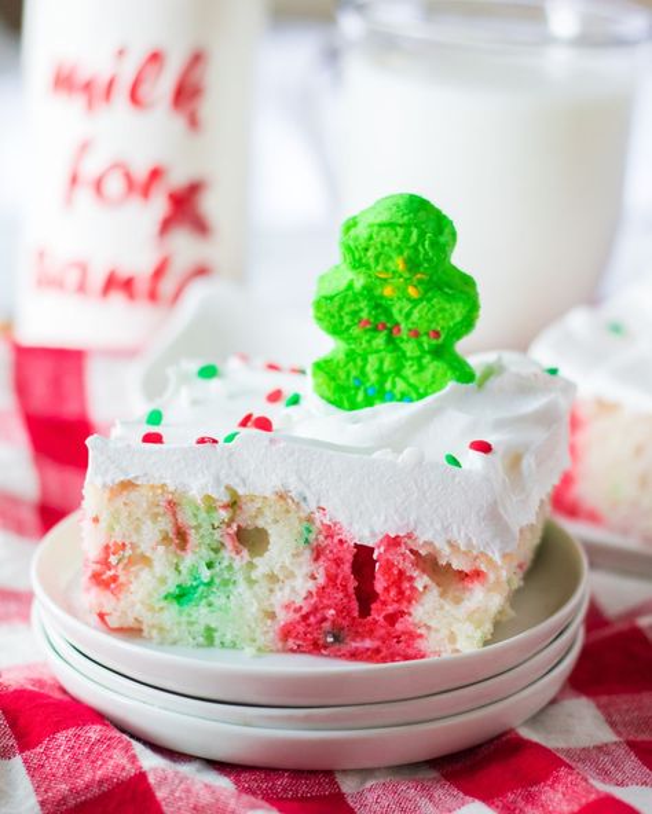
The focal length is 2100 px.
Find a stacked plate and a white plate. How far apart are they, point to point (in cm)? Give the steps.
Stacked plate: pixel (314, 685), depth ≈ 52.4 cm
White plate: pixel (312, 671), depth ≈ 52.2 cm
Difference in the image plane ≈ 0.4 cm
Depth difference = 52.4 − 52.2 = 0.2 cm
Straight-line distance = √(difference in the image plane² + depth difference²) = √(0.4² + 0.2²) = 0.4 cm
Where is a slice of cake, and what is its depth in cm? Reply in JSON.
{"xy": [336, 476], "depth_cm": 54.1}
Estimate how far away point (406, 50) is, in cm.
80.6
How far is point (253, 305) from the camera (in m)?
0.770
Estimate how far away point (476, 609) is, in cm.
54.7
